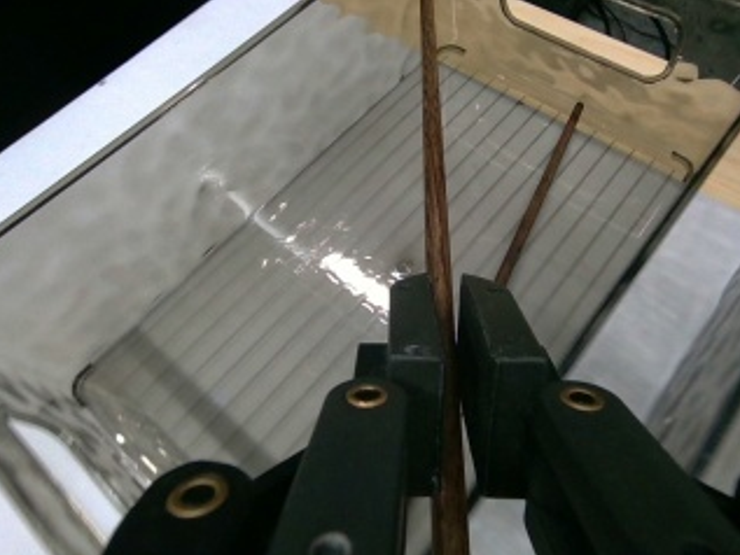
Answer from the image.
### The spot at pixel <372, 64> — depth? [centimetres] Answer in a sentence.
It's roughly 24.7 cm from the lens.

### Between the spot at pixel <372, 64> and the spot at pixel <157, 385>, what's the distance? [centimetres] Tell me briefly.
Looks like 17.6 cm.

### Which has more distance from the camera: the spot at pixel <15, 234> or the spot at pixel <253, 297>? Answer in a sentence.
The spot at pixel <253, 297> lies farther out.

### Judge whether the spot at pixel <531, 110> lies more than 10 cm away from the camera.
yes

### Check whether the distance from the camera to the spot at pixel <138, 346> exceeds 30 cm.
no

### What's the distance from my viewpoint to the spot at pixel <157, 385>? [centimetres] Answer in a sentence.
I'd estimate 20.8 cm.

